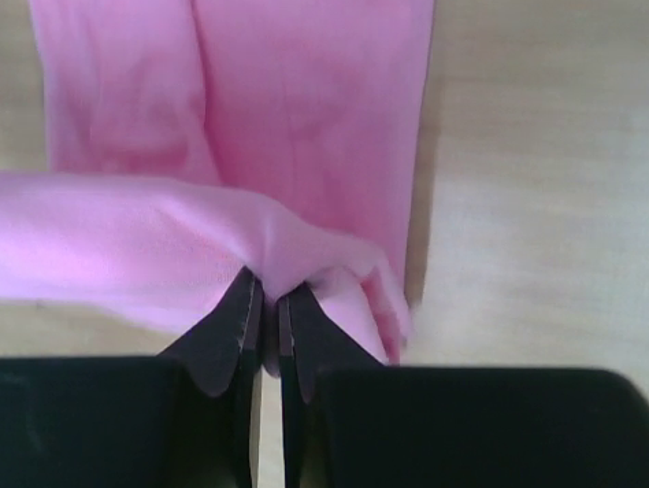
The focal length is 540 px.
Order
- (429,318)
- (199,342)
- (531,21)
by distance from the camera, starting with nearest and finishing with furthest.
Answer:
1. (199,342)
2. (531,21)
3. (429,318)

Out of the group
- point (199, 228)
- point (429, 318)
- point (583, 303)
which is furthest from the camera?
point (429, 318)

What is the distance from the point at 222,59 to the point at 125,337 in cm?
20.2

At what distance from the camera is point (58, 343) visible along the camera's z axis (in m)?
0.384

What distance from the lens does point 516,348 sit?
27.2 centimetres

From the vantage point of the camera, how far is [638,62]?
8.46 inches

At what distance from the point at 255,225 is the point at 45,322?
0.999 feet

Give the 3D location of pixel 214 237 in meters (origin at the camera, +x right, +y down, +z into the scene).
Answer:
(-0.033, -0.002, 0.159)

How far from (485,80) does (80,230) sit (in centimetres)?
17.6

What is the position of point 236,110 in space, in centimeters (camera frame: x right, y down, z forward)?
(-4.5, -6.9, 27.0)

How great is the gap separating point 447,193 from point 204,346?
0.190 meters

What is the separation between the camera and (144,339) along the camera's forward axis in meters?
0.353

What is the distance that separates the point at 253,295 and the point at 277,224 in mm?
35

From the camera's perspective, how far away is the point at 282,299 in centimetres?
11.4

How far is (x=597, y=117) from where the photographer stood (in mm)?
226

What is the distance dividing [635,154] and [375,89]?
111 millimetres

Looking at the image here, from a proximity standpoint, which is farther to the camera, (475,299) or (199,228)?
(475,299)

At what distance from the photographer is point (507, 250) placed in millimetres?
257

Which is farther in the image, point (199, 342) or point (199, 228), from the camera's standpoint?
point (199, 228)

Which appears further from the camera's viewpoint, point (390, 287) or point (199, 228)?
point (390, 287)

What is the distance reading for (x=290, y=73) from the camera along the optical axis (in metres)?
0.255

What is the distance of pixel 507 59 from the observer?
0.749 ft

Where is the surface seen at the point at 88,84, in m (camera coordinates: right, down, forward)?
(-0.134, -0.090, 0.289)
